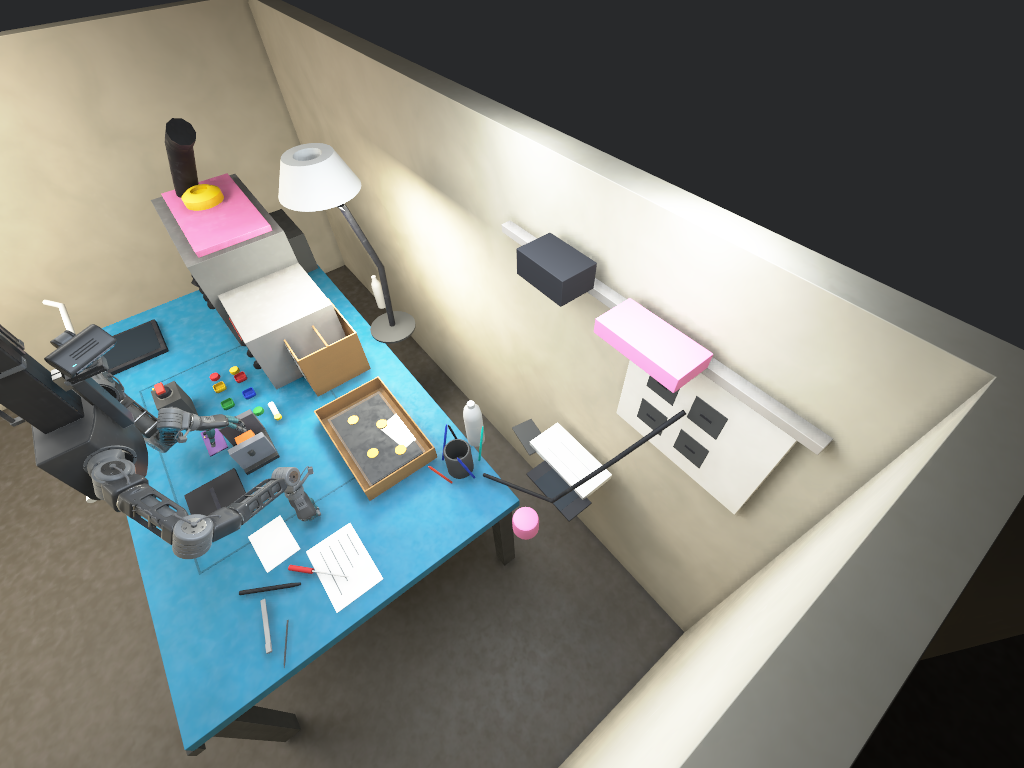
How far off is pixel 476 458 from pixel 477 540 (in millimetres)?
726

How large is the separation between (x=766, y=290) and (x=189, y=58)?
3.361 metres

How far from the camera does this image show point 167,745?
6.338 ft

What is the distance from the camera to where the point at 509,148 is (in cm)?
139.9

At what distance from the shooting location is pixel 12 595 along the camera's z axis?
2337 mm

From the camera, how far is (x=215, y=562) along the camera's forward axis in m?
1.695

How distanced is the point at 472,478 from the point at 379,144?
1.608 metres

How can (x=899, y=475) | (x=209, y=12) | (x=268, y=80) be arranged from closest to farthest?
(x=899, y=475), (x=209, y=12), (x=268, y=80)

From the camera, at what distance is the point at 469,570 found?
2.352 meters

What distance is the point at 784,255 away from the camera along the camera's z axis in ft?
3.047

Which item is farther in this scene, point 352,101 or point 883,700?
point 352,101

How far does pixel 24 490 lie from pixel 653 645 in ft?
11.925

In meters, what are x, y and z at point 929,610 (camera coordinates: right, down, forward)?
(0.465, 0.252, 0.511)

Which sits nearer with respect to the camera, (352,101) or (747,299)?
(747,299)

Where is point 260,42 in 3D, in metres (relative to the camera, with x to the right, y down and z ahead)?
(-1.527, -2.073, 2.786)

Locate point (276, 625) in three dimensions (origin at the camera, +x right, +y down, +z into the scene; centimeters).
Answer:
(-79.8, 81.8, 155.4)

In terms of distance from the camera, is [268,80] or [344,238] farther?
[344,238]

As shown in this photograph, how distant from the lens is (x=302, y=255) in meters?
2.713

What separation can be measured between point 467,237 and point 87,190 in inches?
98.57

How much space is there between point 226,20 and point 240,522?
2.896 metres

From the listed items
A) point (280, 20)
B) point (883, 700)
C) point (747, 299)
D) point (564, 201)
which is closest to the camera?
point (883, 700)

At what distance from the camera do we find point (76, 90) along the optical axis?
2.439 metres

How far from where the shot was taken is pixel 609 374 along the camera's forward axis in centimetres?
157.5
